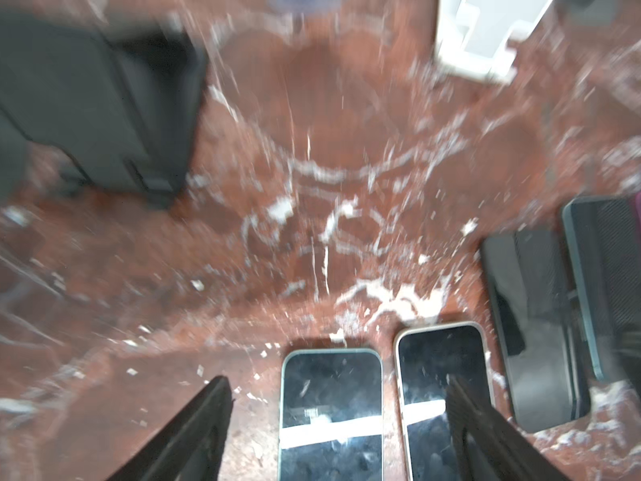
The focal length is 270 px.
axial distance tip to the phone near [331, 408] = 5.9 cm
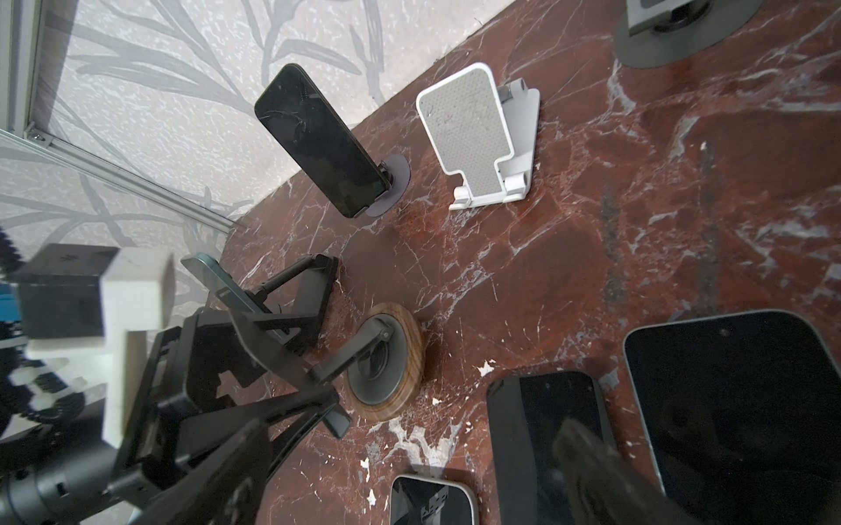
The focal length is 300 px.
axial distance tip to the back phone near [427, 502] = 5.3 cm
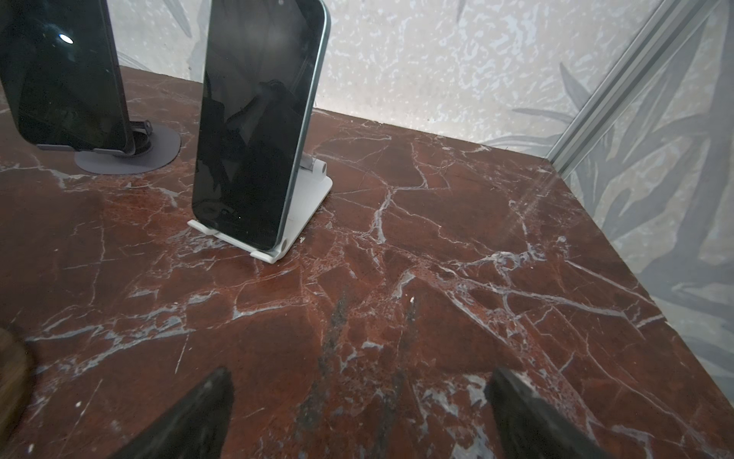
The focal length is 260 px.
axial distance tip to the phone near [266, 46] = 11.5 cm
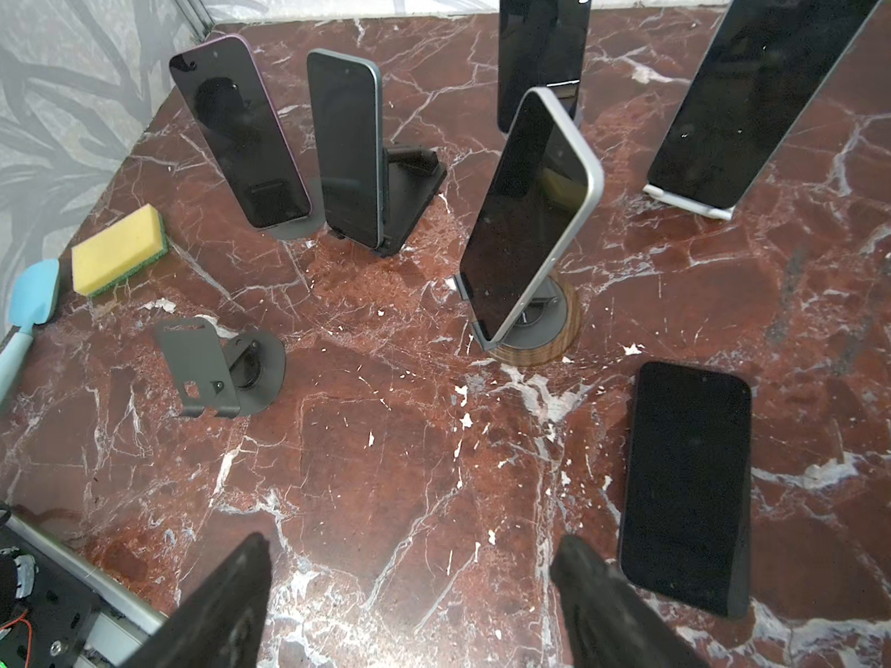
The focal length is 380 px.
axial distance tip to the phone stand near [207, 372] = 21.1 cm
